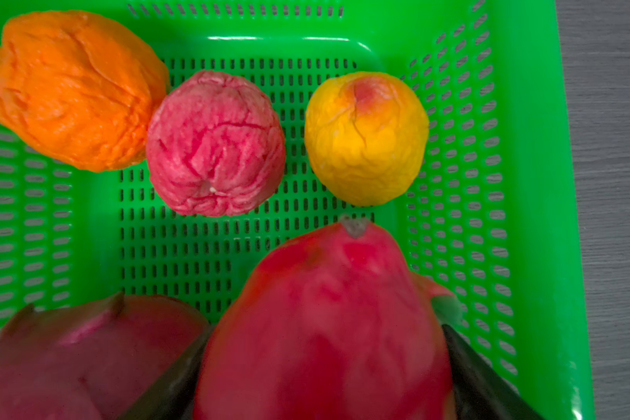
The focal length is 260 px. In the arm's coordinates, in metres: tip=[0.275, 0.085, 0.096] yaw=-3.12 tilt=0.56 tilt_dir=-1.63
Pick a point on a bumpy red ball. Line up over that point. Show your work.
Bumpy red ball: pixel (215, 143)
Where the gripper would land: (333, 337)
Error right in the image ≈ -0.051 m
Error up in the image ≈ 0.069 m
Image right, in the arm's axes = (cos(yaw), sin(yaw)) = (cos(-3.12), sin(-3.12)) = (-1.000, -0.022)
Image up, in the arm's axes = (-sin(yaw), cos(yaw)) = (0.022, -1.000)
Move = error right * image right + error up * image up = -0.051 * (-1.000, -0.022) + 0.069 * (0.022, -1.000) = (0.053, -0.068) m
New position = tip + move = (0.275, 0.085) + (0.053, -0.068) = (0.328, 0.017) m
Distance to move = sqrt(0.053^2 + (-0.068)^2) = 0.086 m
Lined up to begin with (within 0.02 m)? 0.086 >= 0.02, so no
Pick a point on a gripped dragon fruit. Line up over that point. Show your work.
Gripped dragon fruit: pixel (326, 317)
Where the gripper would land: (333, 337)
Error right in the image ≈ -0.004 m
Error up in the image ≈ 0.019 m
Image right, in the arm's axes = (cos(yaw), sin(yaw)) = (cos(-3.12), sin(-3.12)) = (-1.000, -0.022)
Image up, in the arm's axes = (-sin(yaw), cos(yaw)) = (0.022, -1.000)
Move = error right * image right + error up * image up = -0.004 * (-1.000, -0.022) + 0.019 * (0.022, -1.000) = (0.004, -0.019) m
New position = tip + move = (0.275, 0.085) + (0.004, -0.019) = (0.279, 0.066) m
Distance to move = sqrt(0.004^2 + (-0.019)^2) = 0.019 m
Lined up to begin with (within 0.02 m)? 0.019 < 0.02, so yes
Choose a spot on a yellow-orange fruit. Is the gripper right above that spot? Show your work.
Yellow-orange fruit: pixel (367, 137)
Where the gripper would land: (333, 337)
Error right in the image ≈ 0.015 m
Error up in the image ≈ 0.074 m
Image right, in the arm's axes = (cos(yaw), sin(yaw)) = (cos(-3.12), sin(-3.12)) = (-1.000, -0.022)
Image up, in the arm's axes = (-sin(yaw), cos(yaw)) = (0.022, -1.000)
Move = error right * image right + error up * image up = 0.015 * (-1.000, -0.022) + 0.074 * (0.022, -1.000) = (-0.013, -0.074) m
New position = tip + move = (0.275, 0.085) + (-0.013, -0.074) = (0.262, 0.011) m
Distance to move = sqrt((-0.013)^2 + (-0.074)^2) = 0.075 m
Lined up (within 0.02 m)? 0.075 >= 0.02, so no
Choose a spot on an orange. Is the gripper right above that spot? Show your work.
Orange: pixel (77, 91)
Where the gripper would land: (333, 337)
Error right in the image ≈ -0.110 m
Error up in the image ≈ 0.089 m
Image right, in the arm's axes = (cos(yaw), sin(yaw)) = (cos(-3.12), sin(-3.12)) = (-1.000, -0.022)
Image up, in the arm's axes = (-sin(yaw), cos(yaw)) = (0.022, -1.000)
Move = error right * image right + error up * image up = -0.110 * (-1.000, -0.022) + 0.089 * (0.022, -1.000) = (0.112, -0.087) m
New position = tip + move = (0.275, 0.085) + (0.112, -0.087) = (0.387, -0.002) m
Distance to move = sqrt(0.112^2 + (-0.087)^2) = 0.142 m
Lined up (within 0.02 m)? 0.142 >= 0.02, so no
